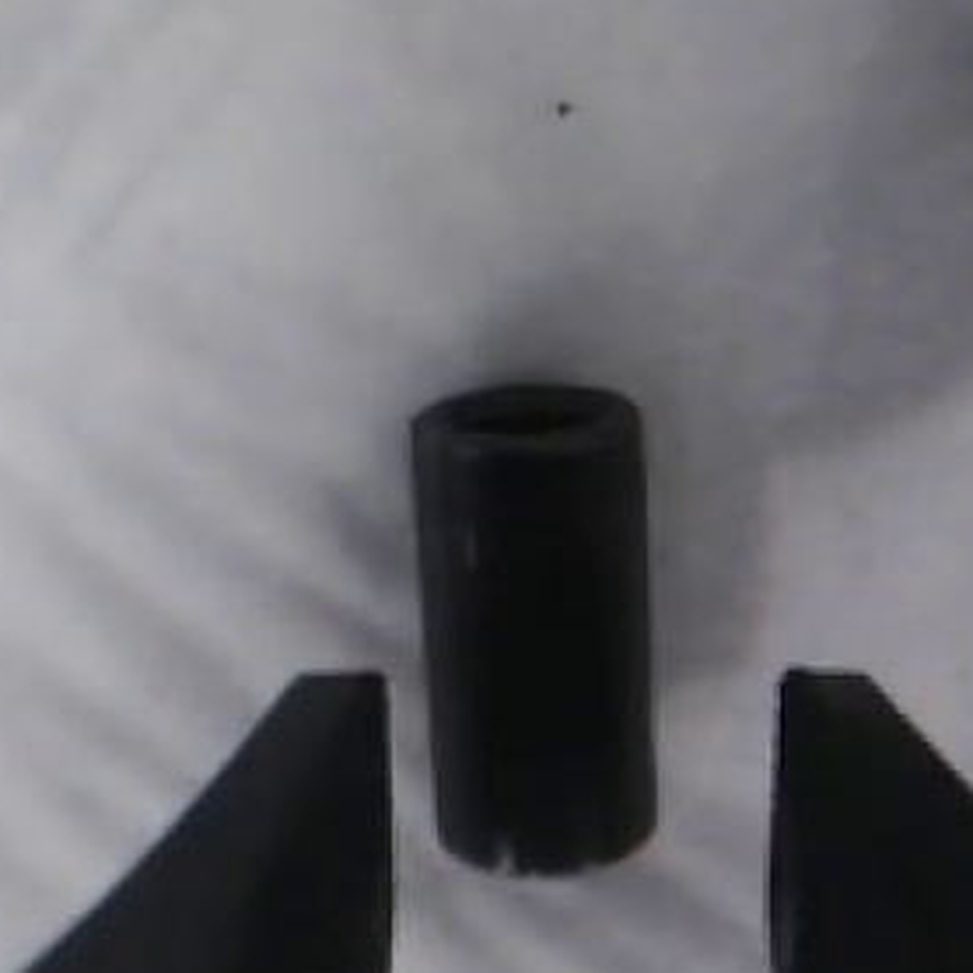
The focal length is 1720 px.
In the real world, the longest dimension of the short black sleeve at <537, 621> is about 1.4 in.
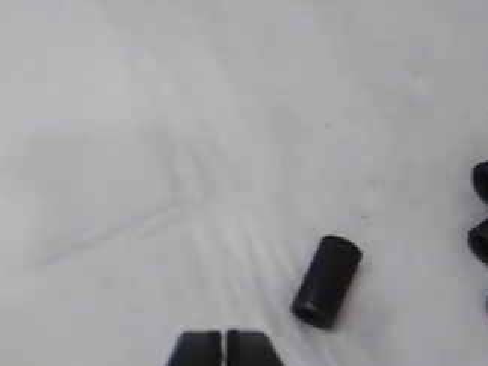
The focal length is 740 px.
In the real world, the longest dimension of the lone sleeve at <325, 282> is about 1.4 in.
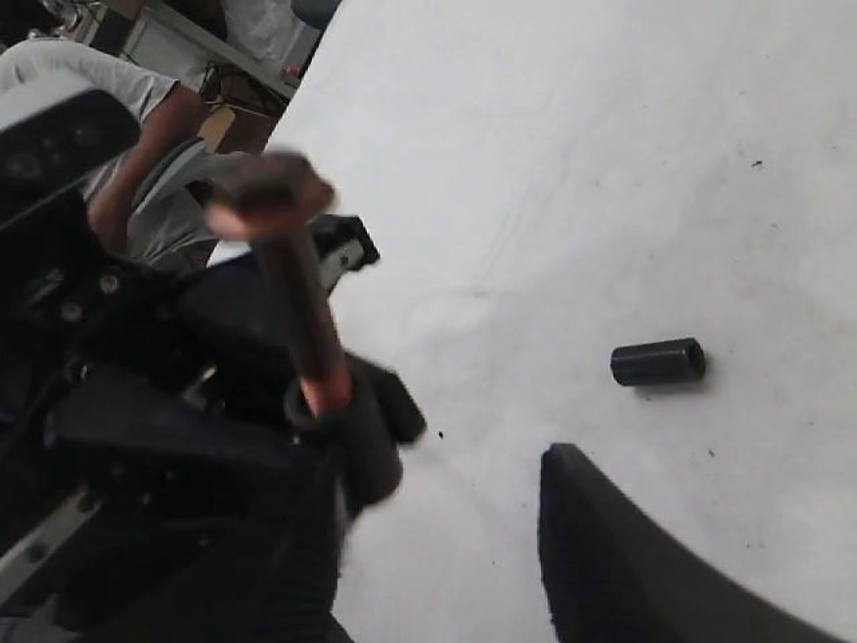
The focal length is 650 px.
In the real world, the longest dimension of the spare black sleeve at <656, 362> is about 1.5 in.
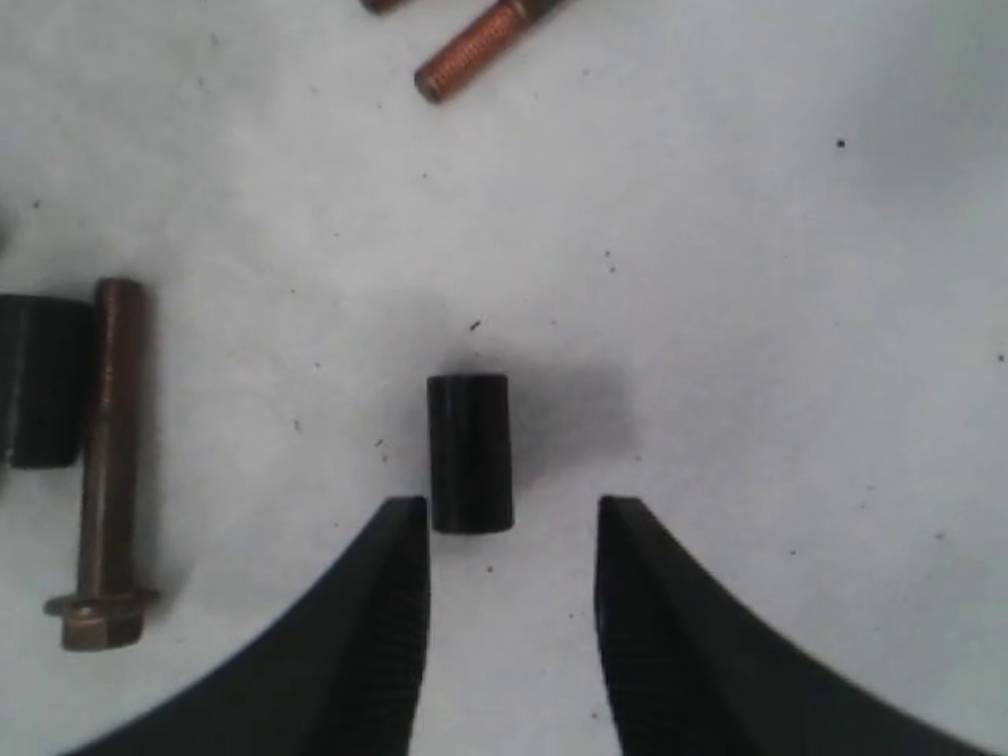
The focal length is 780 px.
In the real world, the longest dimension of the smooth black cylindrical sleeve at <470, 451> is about 1.3 in.
